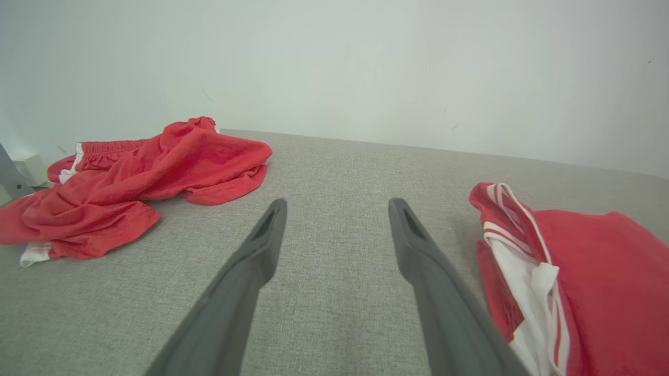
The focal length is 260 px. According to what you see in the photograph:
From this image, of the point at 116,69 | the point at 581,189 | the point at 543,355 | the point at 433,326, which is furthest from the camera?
the point at 116,69

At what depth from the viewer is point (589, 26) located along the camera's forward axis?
47.0 centimetres

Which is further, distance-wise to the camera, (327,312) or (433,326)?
(327,312)

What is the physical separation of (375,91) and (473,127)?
249 millimetres

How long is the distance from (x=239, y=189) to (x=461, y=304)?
0.839 ft

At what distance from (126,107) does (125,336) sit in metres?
0.656

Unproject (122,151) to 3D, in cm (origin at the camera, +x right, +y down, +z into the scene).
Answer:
(-26.4, -6.0, 30.5)

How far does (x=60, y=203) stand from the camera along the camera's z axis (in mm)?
196

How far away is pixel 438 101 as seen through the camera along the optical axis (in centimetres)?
56.3

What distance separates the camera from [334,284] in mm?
201

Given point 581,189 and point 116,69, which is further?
point 116,69

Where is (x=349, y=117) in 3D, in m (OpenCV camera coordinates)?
(0.036, -0.192, 0.591)

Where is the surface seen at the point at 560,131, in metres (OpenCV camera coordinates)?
(0.539, -0.163, 0.581)

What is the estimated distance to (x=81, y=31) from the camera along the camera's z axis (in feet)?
1.689

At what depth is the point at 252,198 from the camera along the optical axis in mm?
276

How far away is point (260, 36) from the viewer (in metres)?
0.514

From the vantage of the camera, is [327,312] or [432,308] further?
[327,312]

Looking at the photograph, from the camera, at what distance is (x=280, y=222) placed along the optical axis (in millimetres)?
96

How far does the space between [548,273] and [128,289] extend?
0.995 ft

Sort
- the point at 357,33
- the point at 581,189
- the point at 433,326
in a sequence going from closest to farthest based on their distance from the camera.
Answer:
the point at 433,326 < the point at 581,189 < the point at 357,33

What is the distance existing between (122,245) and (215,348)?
22.7 centimetres

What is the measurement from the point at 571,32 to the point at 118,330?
0.821m

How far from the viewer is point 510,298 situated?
0.609 ft
